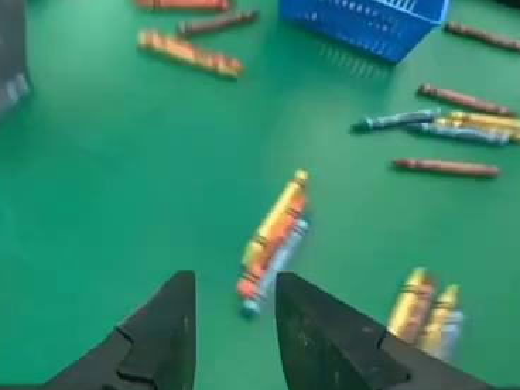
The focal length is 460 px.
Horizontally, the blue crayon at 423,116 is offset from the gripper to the right.
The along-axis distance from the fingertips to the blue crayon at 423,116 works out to 30.1 centimeters.
